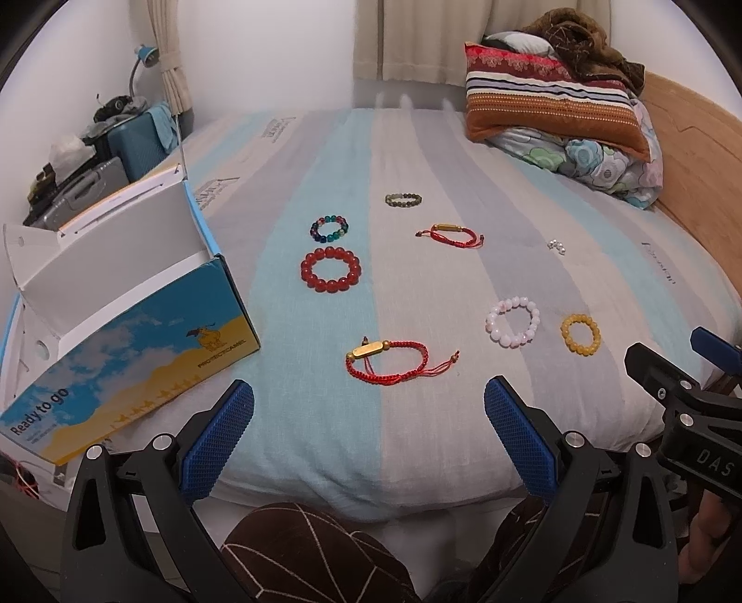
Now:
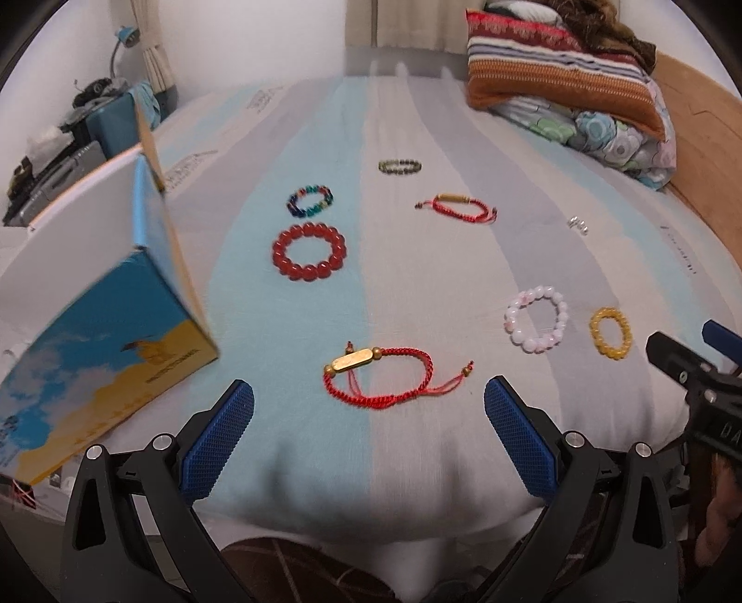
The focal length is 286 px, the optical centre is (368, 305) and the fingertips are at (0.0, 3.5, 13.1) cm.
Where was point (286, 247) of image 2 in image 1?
[312, 266]
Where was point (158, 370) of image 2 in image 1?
[210, 355]
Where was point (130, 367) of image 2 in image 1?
[189, 350]
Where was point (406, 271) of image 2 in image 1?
[408, 285]
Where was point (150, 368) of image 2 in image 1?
[204, 354]
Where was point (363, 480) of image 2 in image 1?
[376, 442]
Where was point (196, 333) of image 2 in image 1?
[246, 327]
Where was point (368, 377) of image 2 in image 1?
[379, 362]
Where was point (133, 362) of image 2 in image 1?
[193, 346]
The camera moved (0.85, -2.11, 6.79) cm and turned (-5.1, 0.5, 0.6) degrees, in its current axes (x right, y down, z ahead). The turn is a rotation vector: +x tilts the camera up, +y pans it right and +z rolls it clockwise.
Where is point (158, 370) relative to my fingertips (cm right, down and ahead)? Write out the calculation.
Same point in image 1: (210, 355)
Lens distortion: too large to triangulate
Estimated depth ≈ 16.5 cm
Right of the camera ≈ -15.5 cm
Down from the camera ≈ 4.8 cm
From the fingertips = (right, down, depth) - fingertips = (-15.5, 4.8, 16.5) - (0.0, 3.5, 13.1) = (-15.5, 1.3, 3.4) cm
Would the fingertips close on that exact spot? no
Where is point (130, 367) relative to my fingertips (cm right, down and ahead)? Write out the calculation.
Same point in image 1: (189, 350)
Lens distortion: too large to triangulate
Estimated depth ≈ 14.3 cm
Right of the camera ≈ -16.6 cm
Down from the camera ≈ 4.3 cm
From the fingertips = (right, down, depth) - fingertips = (-16.6, 4.3, 14.3) - (0.0, 3.5, 13.1) = (-16.6, 0.8, 1.2) cm
Would the fingertips close on that exact spot? no
